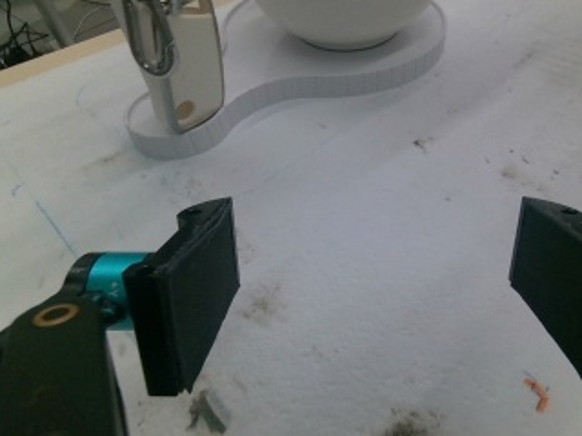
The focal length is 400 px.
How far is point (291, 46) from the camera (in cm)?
27.5
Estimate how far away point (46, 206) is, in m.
0.20
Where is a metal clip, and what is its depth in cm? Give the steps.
Pixel: (148, 31)
Opposite edges: (128, 39), (172, 35)
Size in the image = √((172 - 128)² + (39 - 35)²) = 44 px
Physical size ≈ 2.1 cm
Depth = focal length × physical size / size in the image = 400 × 2.1 / 44 = 19.1 cm
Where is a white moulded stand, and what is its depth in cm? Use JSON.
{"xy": [279, 69], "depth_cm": 25.5}
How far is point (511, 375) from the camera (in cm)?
14.2
